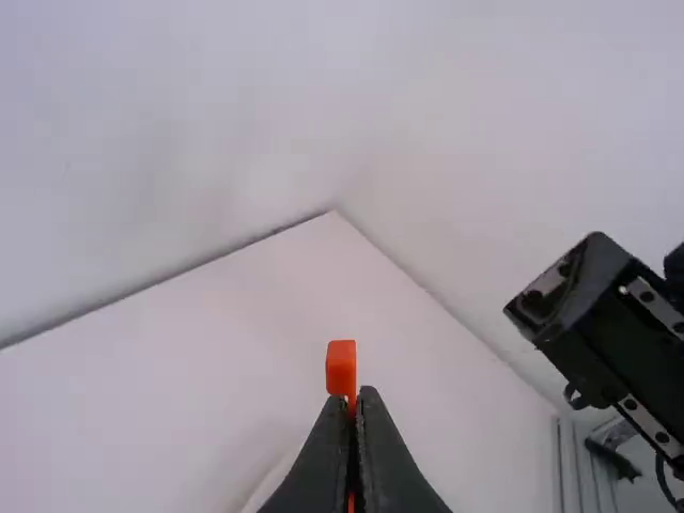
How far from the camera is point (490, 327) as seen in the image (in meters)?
0.96

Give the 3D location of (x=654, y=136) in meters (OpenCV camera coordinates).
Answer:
(0.539, -0.221, 0.733)

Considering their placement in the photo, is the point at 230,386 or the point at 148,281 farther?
the point at 148,281

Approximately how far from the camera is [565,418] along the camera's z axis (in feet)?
2.91

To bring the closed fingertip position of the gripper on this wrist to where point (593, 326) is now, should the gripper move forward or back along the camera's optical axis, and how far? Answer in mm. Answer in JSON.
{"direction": "forward", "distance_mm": 130}

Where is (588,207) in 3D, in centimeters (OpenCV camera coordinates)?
(46.3, -10.3, 80.9)

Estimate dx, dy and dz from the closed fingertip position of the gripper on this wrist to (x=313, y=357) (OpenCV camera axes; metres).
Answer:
(-0.056, 0.109, 0.524)

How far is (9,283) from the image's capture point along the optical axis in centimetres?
36.8

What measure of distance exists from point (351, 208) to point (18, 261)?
73.3cm

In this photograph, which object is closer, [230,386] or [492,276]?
[230,386]

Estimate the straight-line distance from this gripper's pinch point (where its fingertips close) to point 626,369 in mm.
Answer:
192

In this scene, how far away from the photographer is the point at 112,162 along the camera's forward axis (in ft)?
1.21

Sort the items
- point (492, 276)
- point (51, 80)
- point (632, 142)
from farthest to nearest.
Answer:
point (492, 276) → point (632, 142) → point (51, 80)

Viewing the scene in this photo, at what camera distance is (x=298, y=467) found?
6.2 centimetres

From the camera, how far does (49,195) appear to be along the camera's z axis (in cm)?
33.9

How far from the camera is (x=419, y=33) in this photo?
0.72m

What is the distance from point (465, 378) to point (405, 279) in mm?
266

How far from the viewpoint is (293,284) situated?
0.72 m

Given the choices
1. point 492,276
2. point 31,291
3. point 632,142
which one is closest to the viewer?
point 31,291

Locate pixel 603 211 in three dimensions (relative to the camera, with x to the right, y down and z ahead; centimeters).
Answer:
(48.7, -9.6, 80.0)

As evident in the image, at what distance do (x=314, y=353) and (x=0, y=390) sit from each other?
1.198ft

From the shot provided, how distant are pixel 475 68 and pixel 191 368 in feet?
2.44

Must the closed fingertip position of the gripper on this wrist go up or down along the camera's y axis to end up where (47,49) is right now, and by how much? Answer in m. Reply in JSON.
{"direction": "up", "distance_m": 0.169}

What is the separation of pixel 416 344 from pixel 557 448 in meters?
0.35

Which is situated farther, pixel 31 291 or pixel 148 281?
pixel 148 281

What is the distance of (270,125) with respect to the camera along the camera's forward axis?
1.787 ft

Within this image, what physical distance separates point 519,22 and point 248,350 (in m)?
0.75
